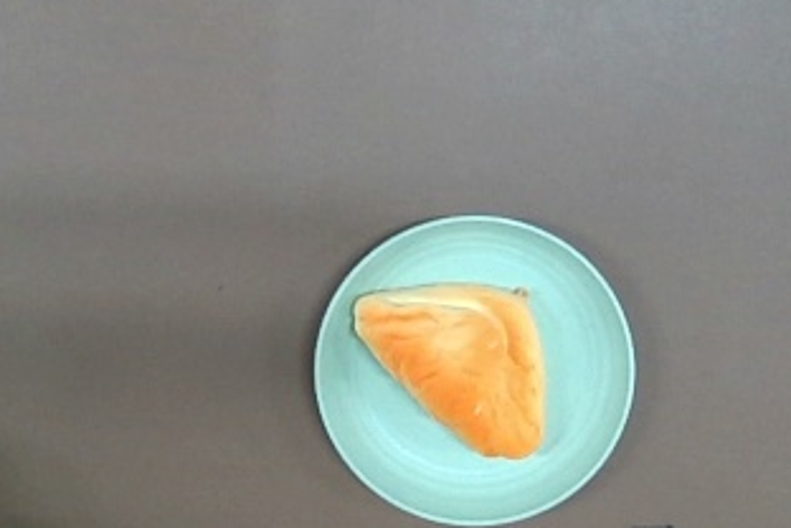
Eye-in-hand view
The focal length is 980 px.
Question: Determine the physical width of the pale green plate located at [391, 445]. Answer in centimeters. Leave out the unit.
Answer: 20.2

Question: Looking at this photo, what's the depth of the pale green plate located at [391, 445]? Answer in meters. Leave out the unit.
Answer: 0.632

